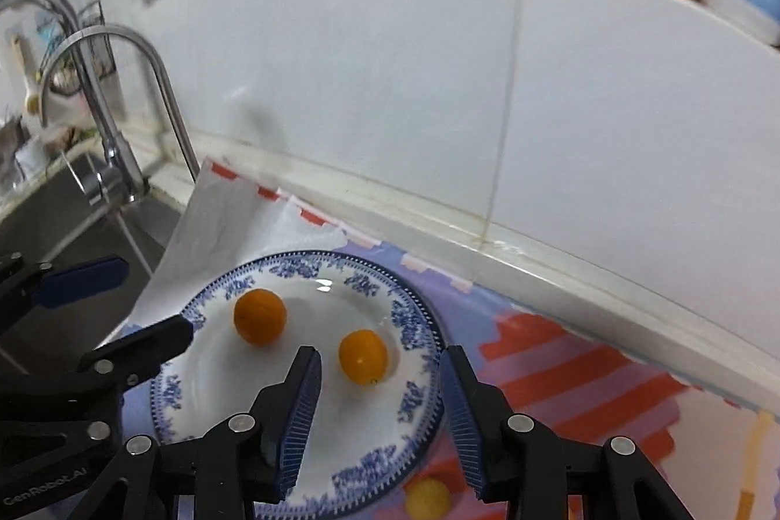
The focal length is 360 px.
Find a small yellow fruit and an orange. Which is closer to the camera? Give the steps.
Small yellow fruit: pixel (428, 500), depth: about 16.2 cm
Orange: pixel (260, 314), depth: about 23.7 cm
Depths: 16.2 < 23.7
Answer: small yellow fruit
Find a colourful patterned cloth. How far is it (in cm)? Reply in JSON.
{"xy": [576, 385], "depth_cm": 21.9}
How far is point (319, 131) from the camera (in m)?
0.291
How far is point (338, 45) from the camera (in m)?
0.221
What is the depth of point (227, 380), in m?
0.234
